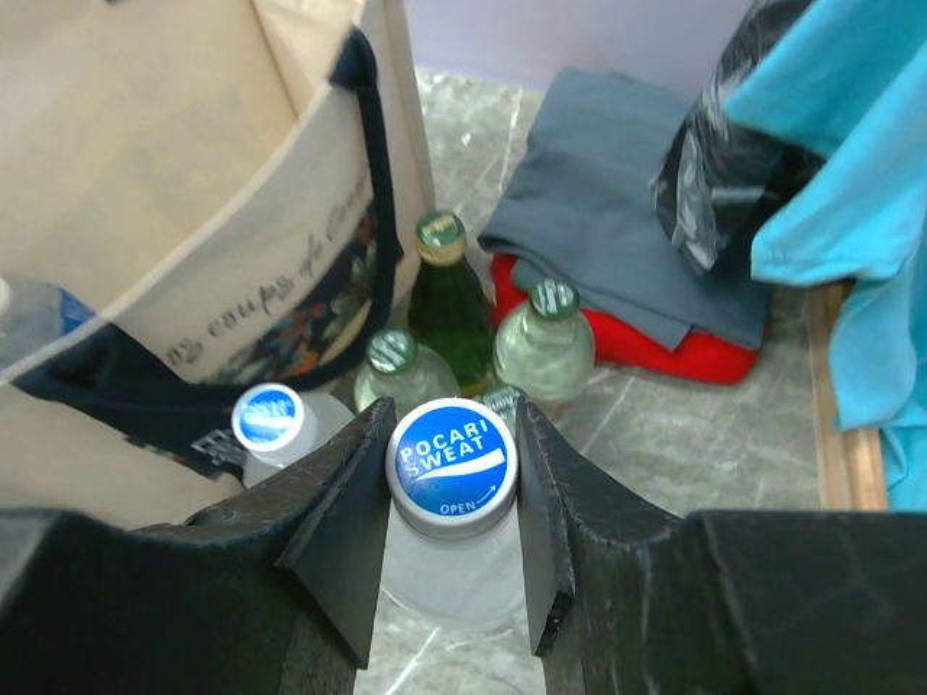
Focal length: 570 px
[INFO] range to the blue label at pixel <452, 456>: 4.9 inches
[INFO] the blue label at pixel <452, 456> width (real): 0.9 inches
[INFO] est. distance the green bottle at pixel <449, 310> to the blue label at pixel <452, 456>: 9.2 inches
